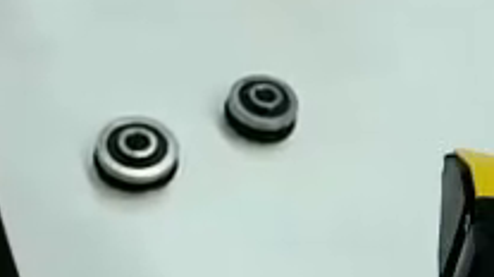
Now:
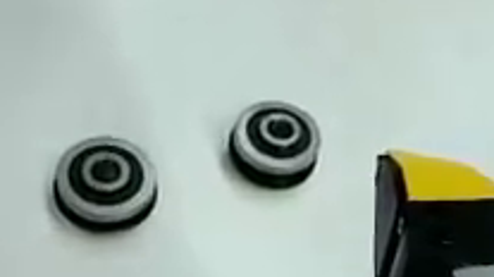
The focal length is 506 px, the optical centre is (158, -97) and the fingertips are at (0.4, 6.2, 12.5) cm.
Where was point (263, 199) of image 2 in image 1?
[258, 153]
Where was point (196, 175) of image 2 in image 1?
[202, 137]
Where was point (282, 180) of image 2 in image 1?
[271, 135]
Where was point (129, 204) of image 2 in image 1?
[159, 168]
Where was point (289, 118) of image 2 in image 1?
[272, 86]
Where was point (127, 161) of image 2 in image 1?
[153, 133]
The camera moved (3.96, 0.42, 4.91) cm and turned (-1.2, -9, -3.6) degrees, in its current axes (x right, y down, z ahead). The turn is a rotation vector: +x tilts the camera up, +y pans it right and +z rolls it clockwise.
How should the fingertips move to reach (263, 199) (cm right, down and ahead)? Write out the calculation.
In image 1: (258, 153)
Lens distortion: significant, but it mostly cancels in the depth
Without the rotation = (258, 153) rotated by (1.2, 9, 3.6) degrees = (326, 159)
Disparity in x = 326 - 263 = 63 px
Pixels from centre = 326 - 158 = 168 px
Depth = (focal length * move right - pixels from centre * move ahead) / disparity = (506 * 3.96 - 168 * 4.91) / 63 = (2003.76 - 824.88) / 63 = 1178.88 / 63 = 18.7 cm
Right of the camera ≈ 4.5 cm
Down from the camera ≈ 12.7 cm
Offset = (right, down, depth) - fingertips = (4.5, 12.7, 18.7) - (0.4, 6.2, 12.5) = (4.1, 6.5, 6.2) cm
If I closed now, would that point be between the fingertips? no
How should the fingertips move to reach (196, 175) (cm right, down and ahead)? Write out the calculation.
In image 1: (202, 137)
Lens distortion: significant, but it mostly cancels in the depth
Without the rotation = (202, 137) rotated by (1.2, 9, 3.6) degrees = (268, 135)
Disparity in x = 268 - 196 = 72 px
Pixels from centre = 268 - 158 = 110 px
Depth = (focal length * move right - pixels from centre * move ahead) / disparity = (506 * 3.96 - 110 * 4.91) / 72 = (2003.76 - 540.1) / 72 = 1463.66 / 72 = 20.3 cm
Right of the camera ≈ 1.7 cm
Down from the camera ≈ 12.2 cm
Offset = (right, down, depth) - fingertips = (1.7, 12.2, 20.3) - (0.4, 6.2, 12.5) = (1.3, 6.0, 7.8) cm
If I closed now, would that point be between the fingertips? no
